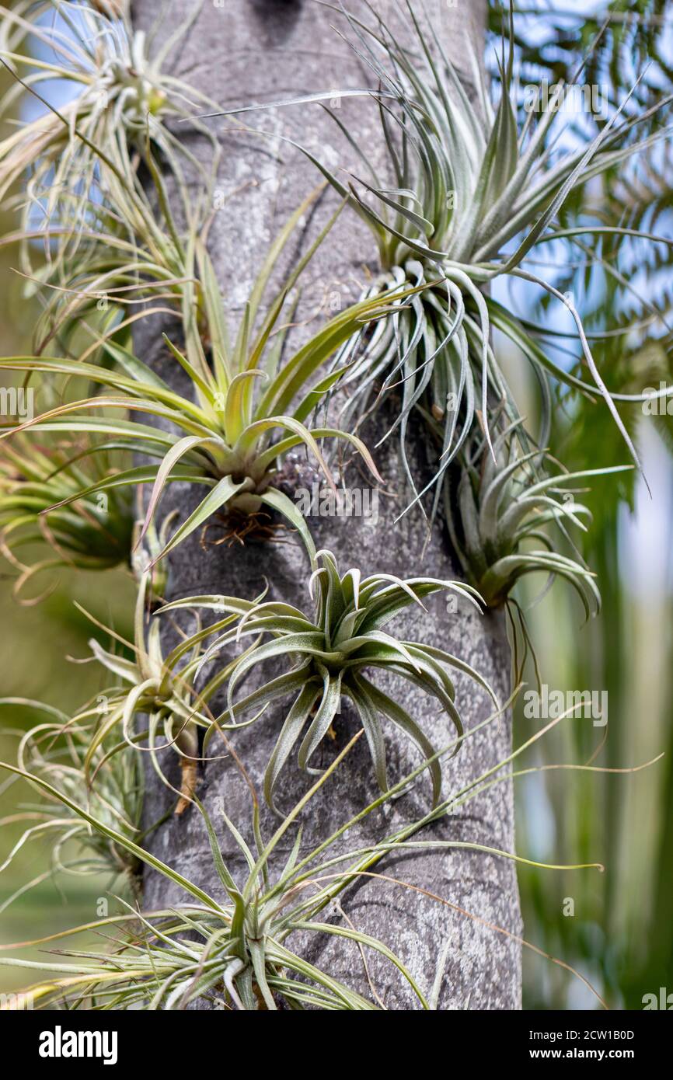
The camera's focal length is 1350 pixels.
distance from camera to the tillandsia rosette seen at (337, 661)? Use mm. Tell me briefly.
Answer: It's 757 mm away.
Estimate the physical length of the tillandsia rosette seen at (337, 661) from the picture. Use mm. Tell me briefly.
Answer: Maybe 190 mm.
